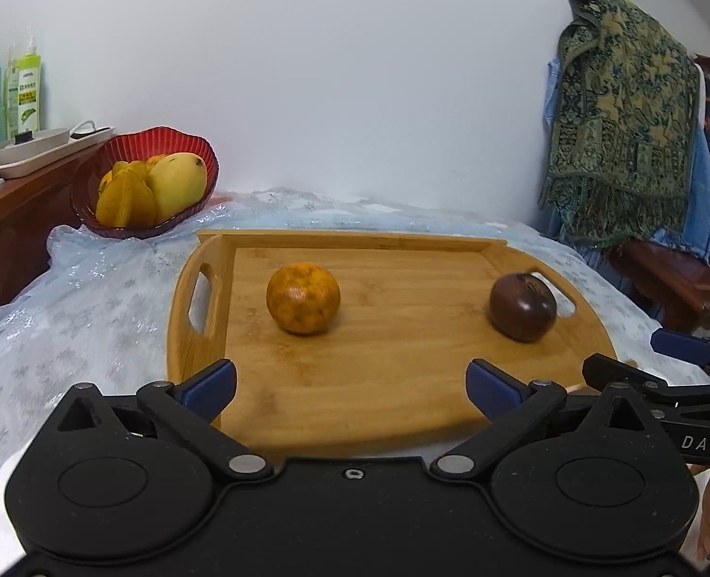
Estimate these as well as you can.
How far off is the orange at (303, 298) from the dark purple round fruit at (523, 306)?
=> The distance separating the dark purple round fruit at (523, 306) and the orange at (303, 298) is roughly 6.9 inches.
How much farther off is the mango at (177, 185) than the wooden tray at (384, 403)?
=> In this image, the mango at (177, 185) is behind the wooden tray at (384, 403) by roughly 6.1 inches.
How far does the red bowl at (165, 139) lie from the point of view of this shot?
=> The red bowl at (165, 139) is at a depth of 18.1 inches.
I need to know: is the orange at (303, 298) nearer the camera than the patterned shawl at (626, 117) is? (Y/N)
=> Y
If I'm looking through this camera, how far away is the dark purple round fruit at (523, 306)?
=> The dark purple round fruit at (523, 306) appears at a camera distance of 10.6 inches.
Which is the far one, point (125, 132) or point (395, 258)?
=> Depth comparison of point (125, 132) and point (395, 258): the farther is point (125, 132).
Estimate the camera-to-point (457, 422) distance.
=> Point (457, 422) sits 7.4 inches from the camera.
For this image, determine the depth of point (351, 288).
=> Along the camera's viewing axis, point (351, 288) is 12.7 inches out.
